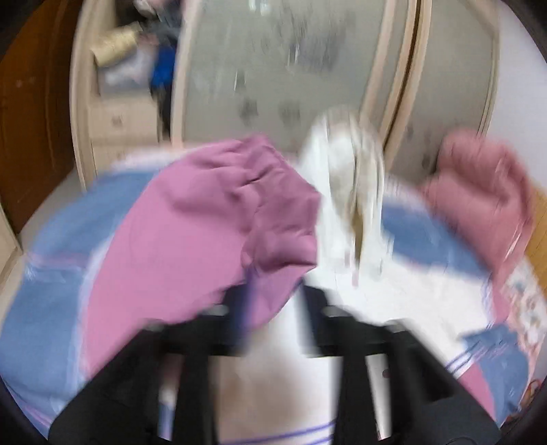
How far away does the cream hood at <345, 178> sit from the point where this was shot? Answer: 44.1 cm
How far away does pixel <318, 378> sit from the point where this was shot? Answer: 19.7 cm
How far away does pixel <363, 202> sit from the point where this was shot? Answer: 40.2 cm
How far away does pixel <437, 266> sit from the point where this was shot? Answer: 44.3 cm
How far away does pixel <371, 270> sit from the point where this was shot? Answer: 37.1 cm
